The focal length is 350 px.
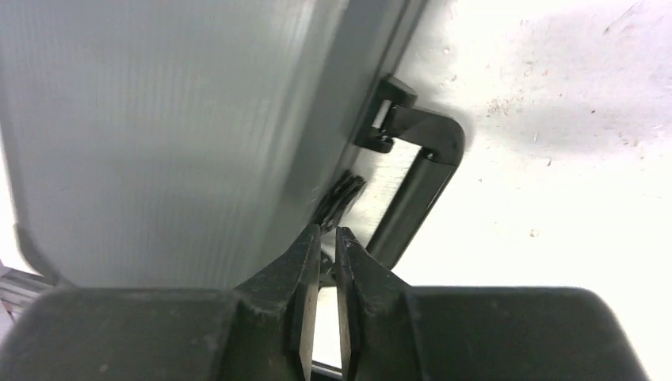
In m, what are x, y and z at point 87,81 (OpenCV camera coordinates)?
(-0.118, -0.052, 0.163)

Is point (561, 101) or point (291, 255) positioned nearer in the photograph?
point (291, 255)

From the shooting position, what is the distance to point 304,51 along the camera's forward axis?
11.8 cm

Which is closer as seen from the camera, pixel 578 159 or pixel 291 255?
pixel 291 255

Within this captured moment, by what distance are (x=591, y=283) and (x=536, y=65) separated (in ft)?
0.457

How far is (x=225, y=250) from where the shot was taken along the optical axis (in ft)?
0.570

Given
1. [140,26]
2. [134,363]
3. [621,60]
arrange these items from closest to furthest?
[134,363] → [140,26] → [621,60]

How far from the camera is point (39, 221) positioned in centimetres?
23.5

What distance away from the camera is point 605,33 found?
16.2cm

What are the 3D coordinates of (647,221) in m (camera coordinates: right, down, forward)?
(0.173, 0.017, 0.187)

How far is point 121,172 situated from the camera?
0.180 meters

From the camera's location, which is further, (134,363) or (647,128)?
(647,128)

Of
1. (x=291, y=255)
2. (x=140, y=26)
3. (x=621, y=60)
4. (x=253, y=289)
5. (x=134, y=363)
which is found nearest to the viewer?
(x=134, y=363)

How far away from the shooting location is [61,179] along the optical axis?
20.5cm

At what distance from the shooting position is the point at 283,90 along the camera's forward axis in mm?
127

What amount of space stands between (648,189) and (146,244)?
279mm

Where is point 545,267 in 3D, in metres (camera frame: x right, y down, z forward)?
(0.136, 0.050, 0.219)

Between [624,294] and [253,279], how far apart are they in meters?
0.235

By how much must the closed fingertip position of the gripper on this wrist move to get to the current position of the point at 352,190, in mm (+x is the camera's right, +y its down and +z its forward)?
(14, -18, 60)

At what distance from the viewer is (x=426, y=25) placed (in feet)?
0.619

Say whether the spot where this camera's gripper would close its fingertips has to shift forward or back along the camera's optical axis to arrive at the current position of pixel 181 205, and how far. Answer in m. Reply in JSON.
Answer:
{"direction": "forward", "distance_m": 0.023}

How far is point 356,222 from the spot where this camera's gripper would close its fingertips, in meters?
0.104

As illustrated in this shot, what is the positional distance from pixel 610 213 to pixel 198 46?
228 millimetres

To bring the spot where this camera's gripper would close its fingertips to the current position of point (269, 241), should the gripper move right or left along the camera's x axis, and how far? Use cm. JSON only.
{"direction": "left", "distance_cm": 2.8}

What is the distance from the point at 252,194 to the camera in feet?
0.499

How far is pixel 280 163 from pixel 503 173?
0.139 metres

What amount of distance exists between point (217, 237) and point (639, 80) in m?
0.220
